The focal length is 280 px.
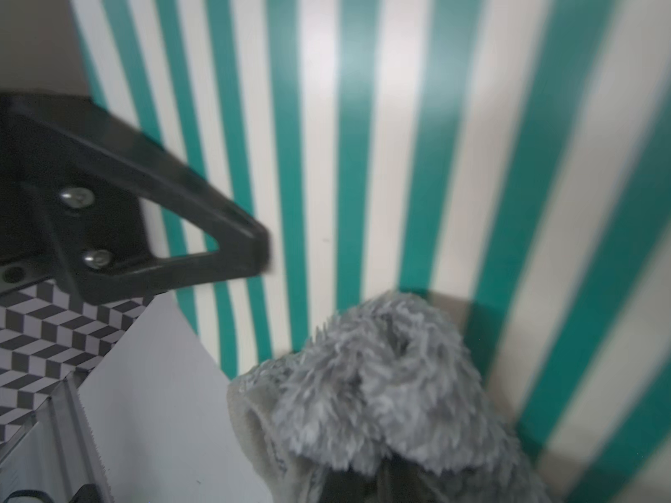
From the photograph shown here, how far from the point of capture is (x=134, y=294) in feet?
0.38

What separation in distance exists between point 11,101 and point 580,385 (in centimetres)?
17.7

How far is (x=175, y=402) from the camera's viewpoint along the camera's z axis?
35.1 centimetres

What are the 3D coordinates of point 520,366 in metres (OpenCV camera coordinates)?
(0.051, 0.029, 0.074)

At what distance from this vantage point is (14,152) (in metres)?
0.09

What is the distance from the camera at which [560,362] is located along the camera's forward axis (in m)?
0.07

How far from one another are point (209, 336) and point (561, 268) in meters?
0.14

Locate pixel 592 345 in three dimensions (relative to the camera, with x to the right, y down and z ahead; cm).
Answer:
(6.0, 2.0, 6.2)

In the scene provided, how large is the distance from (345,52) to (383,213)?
0.04 metres

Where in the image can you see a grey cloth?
(379, 392)

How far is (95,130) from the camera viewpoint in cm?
9.7

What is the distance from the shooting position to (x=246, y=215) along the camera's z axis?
0.317ft

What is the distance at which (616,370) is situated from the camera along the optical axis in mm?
62

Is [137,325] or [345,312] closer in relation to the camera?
[345,312]

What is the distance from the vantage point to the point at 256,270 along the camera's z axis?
0.10 meters

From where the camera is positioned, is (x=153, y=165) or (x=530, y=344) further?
(x=153, y=165)

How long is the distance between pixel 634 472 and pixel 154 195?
6.21 inches

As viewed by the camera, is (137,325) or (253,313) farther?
(137,325)
